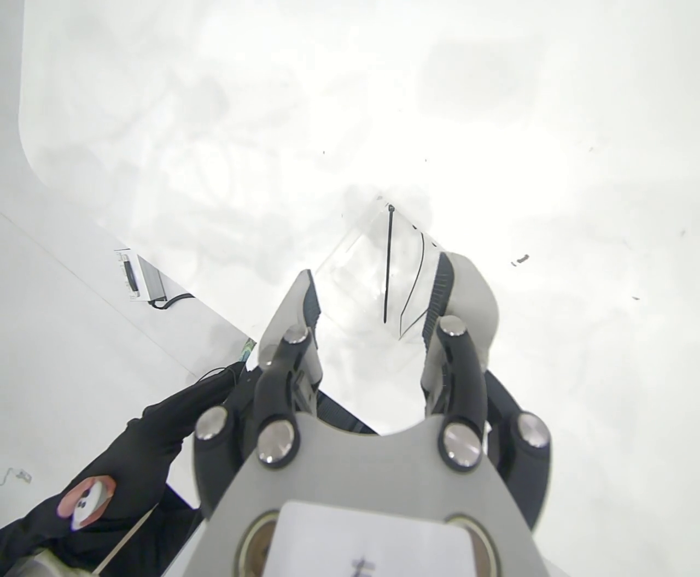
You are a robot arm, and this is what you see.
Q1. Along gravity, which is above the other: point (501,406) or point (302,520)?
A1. Point (302,520).

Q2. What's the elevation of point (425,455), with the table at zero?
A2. 5.8 inches.

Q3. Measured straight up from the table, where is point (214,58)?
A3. 0.0 inches.

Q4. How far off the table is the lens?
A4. 7.6 inches.

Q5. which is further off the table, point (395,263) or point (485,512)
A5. Point (485,512).

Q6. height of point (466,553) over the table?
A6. 6.3 inches.

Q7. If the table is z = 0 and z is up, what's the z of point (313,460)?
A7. 6.0 inches.

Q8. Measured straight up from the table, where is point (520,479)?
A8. 5.5 inches.

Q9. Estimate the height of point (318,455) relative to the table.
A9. 6.0 inches.

